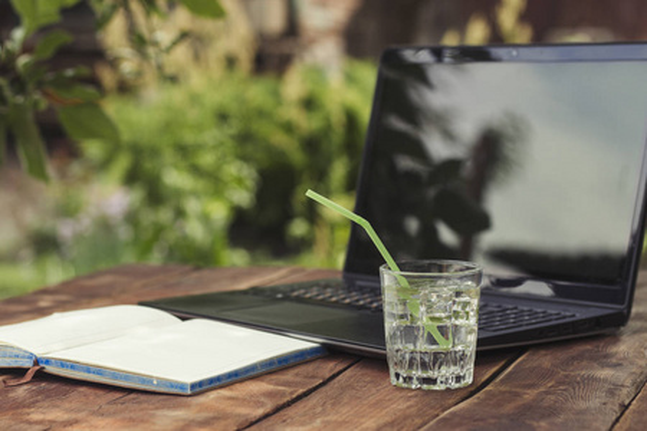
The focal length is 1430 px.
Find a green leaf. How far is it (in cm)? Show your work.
Location: (28, 141)
Endpoints: (16, 104), (42, 180)
Size in pixels = sqrt((42 - 16)^2 + (180 - 104)^2) = 80 px
Physical size: about 7.9 cm
Depth = focal length * physical size / size in pixels = 1430 * 7.9 / 80 = 141.2 cm
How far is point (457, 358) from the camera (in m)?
1.045
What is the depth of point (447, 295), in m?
1.043
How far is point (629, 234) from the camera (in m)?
1.225
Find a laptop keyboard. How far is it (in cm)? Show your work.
Location: (375, 302)
Endpoints: (243, 290), (574, 316)
Size in pixels = sqrt((574 - 243)^2 + (316 - 290)^2) = 332 px
Physical size: about 29.5 cm
Depth = focal length * physical size / size in pixels = 1430 * 29.5 / 332 = 127.1 cm
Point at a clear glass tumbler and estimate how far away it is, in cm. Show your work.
Location: (432, 322)
Endpoints: (430, 388), (433, 260)
Size in pixels = sqrt((433 - 430)^2 + (388 - 260)^2) = 128 px
Physical size: about 9.4 cm
Depth = focal length * physical size / size in pixels = 1430 * 9.4 / 128 = 105.0 cm
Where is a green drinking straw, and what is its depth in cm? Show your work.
Location: (386, 257)
Endpoints: (311, 190), (450, 345)
Size in pixels = sqrt((450 - 311)^2 + (345 - 190)^2) = 208 px
Physical size: about 15.3 cm
Depth = focal length * physical size / size in pixels = 1430 * 15.3 / 208 = 105.2 cm
